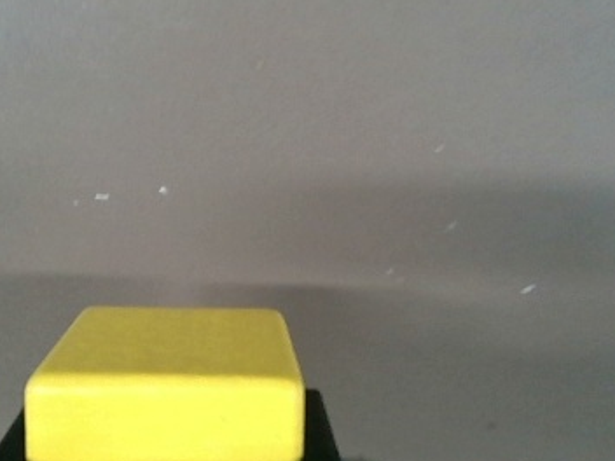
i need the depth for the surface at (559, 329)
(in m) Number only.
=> 0.25
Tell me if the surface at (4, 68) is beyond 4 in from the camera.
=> yes
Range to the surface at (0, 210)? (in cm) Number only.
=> 23
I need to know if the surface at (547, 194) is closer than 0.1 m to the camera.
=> no
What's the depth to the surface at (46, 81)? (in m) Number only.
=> 0.22
